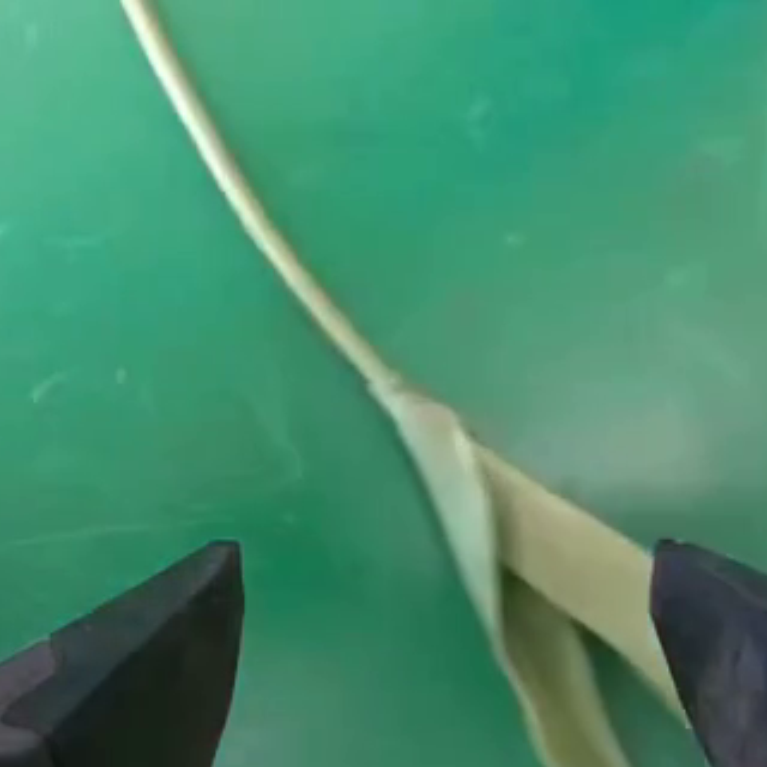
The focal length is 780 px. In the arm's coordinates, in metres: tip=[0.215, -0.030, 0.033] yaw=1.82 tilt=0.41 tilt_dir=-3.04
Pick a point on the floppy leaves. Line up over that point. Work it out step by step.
Floppy leaves: at (550, 626)
Spot straight below the gripper: (427, 550)
Gap right in the picture ≈ 0.023 m
Gap up in the picture ≈ -0.015 m
Picture right, in the arm's axes = (cos(yaw), sin(yaw)) = (cos(1.82), sin(1.82)) = (-0.247, 0.969)
Picture up, in the arm's axes = (-sin(yaw), cos(yaw)) = (-0.969, -0.247)
Move = gap right × picture right + gap up × picture up = 0.023 × (-0.247, 0.969) + (-0.015) × (-0.969, -0.247) = (0.009, 0.026) m
New position = tip + move = (0.215, -0.030) + (0.009, 0.026) = (0.224, -0.004) m
Length of the move = √(0.009² + 0.026²) = 0.028 m
Lined up to begin with (within 0.02 m)? 0.028 ≥ 0.02, so no
